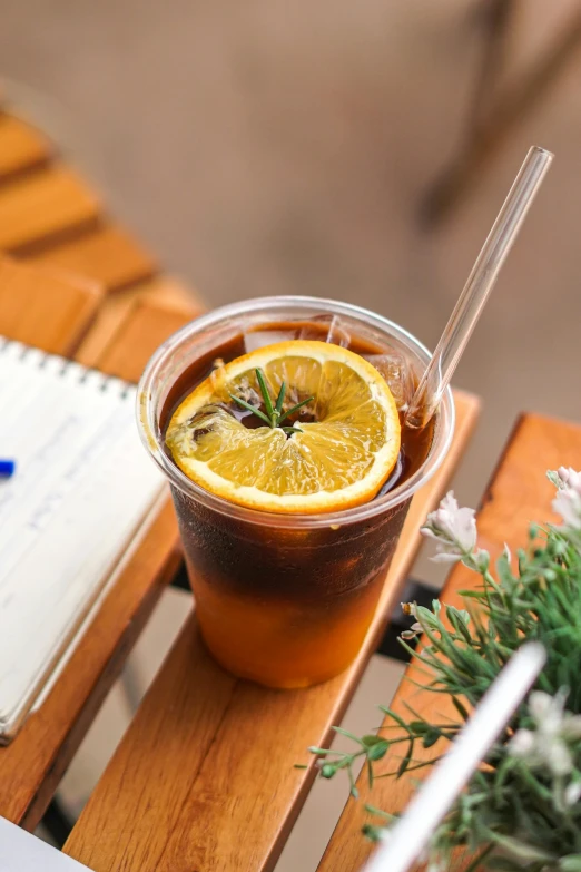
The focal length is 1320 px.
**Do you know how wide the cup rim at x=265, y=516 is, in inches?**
3.7 in.

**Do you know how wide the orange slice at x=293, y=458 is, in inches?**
2.8 in.

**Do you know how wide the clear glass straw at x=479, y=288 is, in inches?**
0.3 in.

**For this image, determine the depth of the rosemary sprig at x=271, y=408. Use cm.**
40.6 cm.

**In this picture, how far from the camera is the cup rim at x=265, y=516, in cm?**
37.7 cm.

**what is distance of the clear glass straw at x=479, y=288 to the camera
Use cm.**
38.7 cm.

